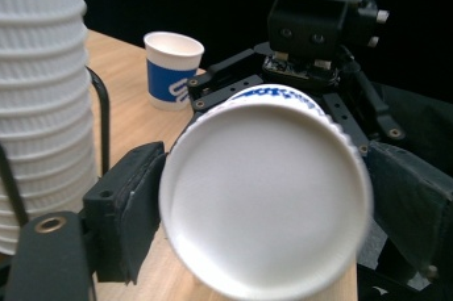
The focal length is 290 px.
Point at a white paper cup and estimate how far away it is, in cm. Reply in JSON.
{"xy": [266, 192], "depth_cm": 8.0}
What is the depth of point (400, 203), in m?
0.080
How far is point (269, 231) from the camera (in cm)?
8.1
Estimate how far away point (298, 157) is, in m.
0.078
